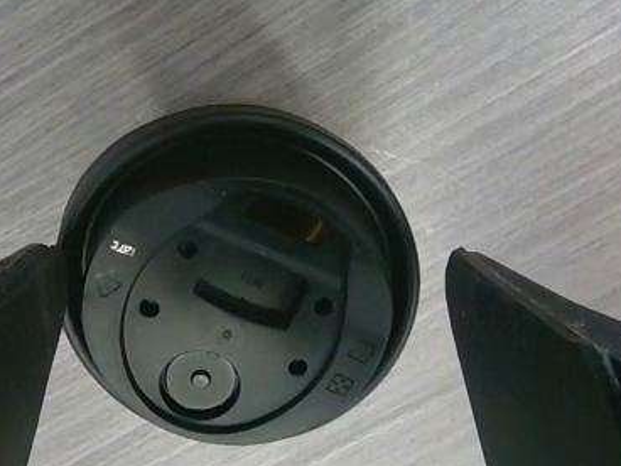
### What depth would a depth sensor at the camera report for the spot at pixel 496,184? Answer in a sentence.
It's about 25.6 cm away.

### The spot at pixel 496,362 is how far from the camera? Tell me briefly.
12.3 cm, roughly.

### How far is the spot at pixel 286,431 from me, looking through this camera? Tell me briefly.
Maybe 16.6 cm.

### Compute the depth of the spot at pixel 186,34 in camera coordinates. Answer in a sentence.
That's 22.7 cm.

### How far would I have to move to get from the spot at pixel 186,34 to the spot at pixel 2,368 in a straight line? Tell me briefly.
Straight line: 14.9 cm.

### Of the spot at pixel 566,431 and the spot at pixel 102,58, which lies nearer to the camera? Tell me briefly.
The spot at pixel 566,431, I think.

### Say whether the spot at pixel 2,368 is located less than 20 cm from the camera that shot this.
Yes

